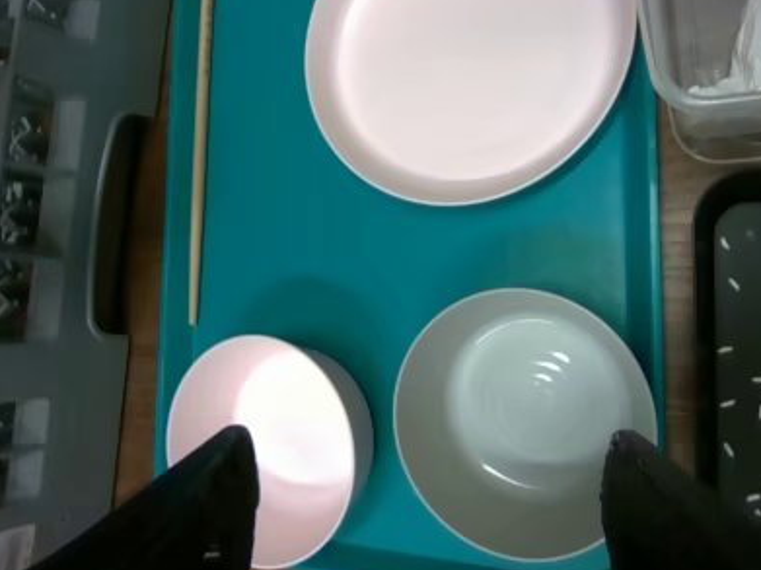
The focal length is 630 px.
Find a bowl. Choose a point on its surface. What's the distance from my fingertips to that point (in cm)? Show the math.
Where the fingertips would meet: pixel (425, 462), depth ≈ 9.5 cm
Bowl: pixel (520, 380), depth ≈ 32.2 cm
Forward = object depth - fingertip depth = 32.2 - 9.5 = 22.7 cm
Right of the fingertips ≈ 4.8 cm
Down from the fingertips ≈ 4.1 cm
Distance = sqrt(forward^2 + right^2 + down^2) = sqrt(22.7^2 + 4.8^2 + 4.1^2) = 23.6 cm
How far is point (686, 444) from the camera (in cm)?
29.7
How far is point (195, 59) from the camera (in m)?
0.427
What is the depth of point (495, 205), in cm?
34.5
